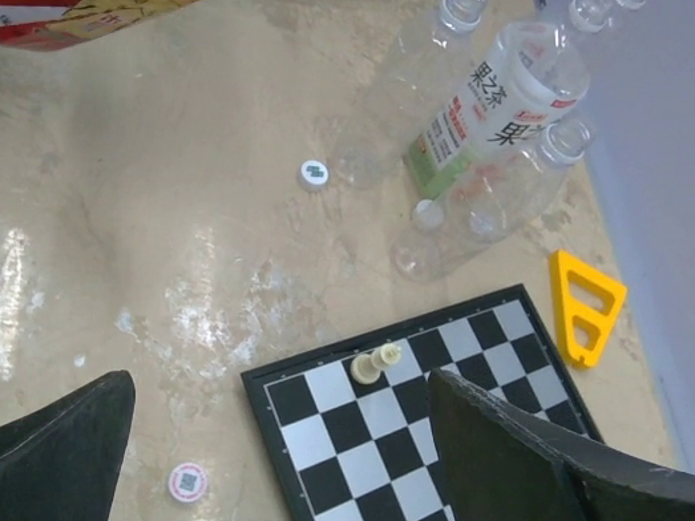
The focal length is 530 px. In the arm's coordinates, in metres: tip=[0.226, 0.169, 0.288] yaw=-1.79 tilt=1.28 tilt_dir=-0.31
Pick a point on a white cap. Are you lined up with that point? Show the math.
White cap: pixel (186, 481)
Going straight down, the gripper lands at: (175, 475)
Offset right in the image ≈ 0.008 m
Offset up in the image ≈ -0.004 m
Image right, in the arm's axes = (cos(yaw), sin(yaw)) = (cos(-1.79), sin(-1.79)) = (-0.217, -0.976)
Image up, in the arm's axes = (-sin(yaw), cos(yaw)) = (0.976, -0.217)
Move = offset right × image right + offset up × image up = 0.008 × (-0.217, -0.976) + (-0.004) × (0.976, -0.217) = (-0.006, -0.007) m
Goal = tip + move = (0.226, 0.169) + (-0.006, -0.007) = (0.220, 0.162) m
Distance to move = √((-0.006)² + (-0.007)²) = 0.009 m
Lined up (within 0.02 m)? 0.009 < 0.02, so yes
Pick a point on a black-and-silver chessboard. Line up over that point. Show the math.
Black-and-silver chessboard: pixel (351, 448)
Going straight down, the gripper lands at: (175, 475)
Offset right in the image ≈ 0.136 m
Offset up in the image ≈ 0.024 m
Image right, in the arm's axes = (cos(yaw), sin(yaw)) = (cos(-1.79), sin(-1.79)) = (-0.217, -0.976)
Image up, in the arm's axes = (-sin(yaw), cos(yaw)) = (0.976, -0.217)
Move = offset right × image right + offset up × image up = 0.136 × (-0.217, -0.976) + 0.024 × (0.976, -0.217) = (-0.006, -0.138) m
Goal = tip + move = (0.226, 0.169) + (-0.006, -0.138) = (0.220, 0.031) m
Distance to move = √((-0.006)² + (-0.138)²) = 0.138 m
Lined up before moving (within 0.02 m)? 0.138 ≥ 0.02, so no
